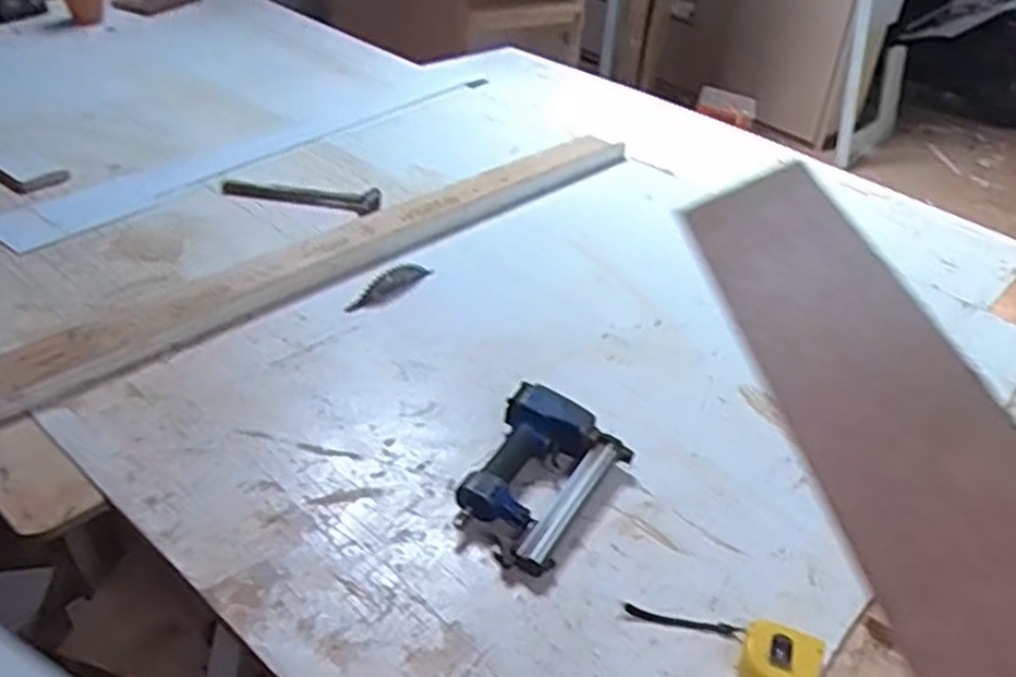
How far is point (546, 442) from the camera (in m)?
0.917
